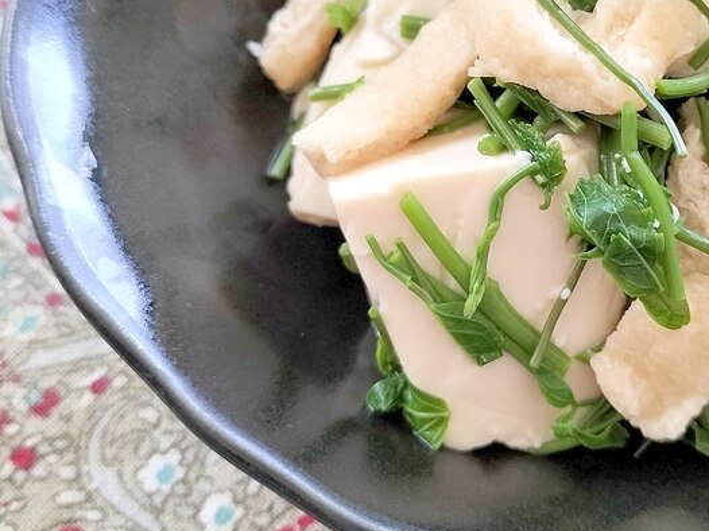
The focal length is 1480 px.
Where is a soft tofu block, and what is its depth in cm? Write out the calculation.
Location: (510, 262)
Edges: (421, 140), (545, 440)
Apparent size = √((545 − 421)² + (440 − 140)²) = 325 px
Actual size ≈ 5.0 cm
Distance from the camera = focal length × actual size / apparent size = 1480 × 5.0 / 325 = 22.8 cm
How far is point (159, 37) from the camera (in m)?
0.256
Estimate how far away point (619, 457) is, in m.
0.235
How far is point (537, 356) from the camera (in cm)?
22.7
